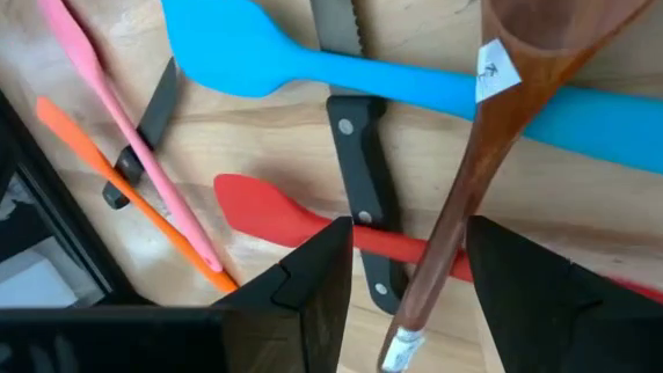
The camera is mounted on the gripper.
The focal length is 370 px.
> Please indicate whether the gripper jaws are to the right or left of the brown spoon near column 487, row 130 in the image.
left
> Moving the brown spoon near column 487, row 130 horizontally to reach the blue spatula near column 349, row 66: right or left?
left
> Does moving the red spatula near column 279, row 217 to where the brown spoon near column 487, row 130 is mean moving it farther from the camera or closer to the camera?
closer
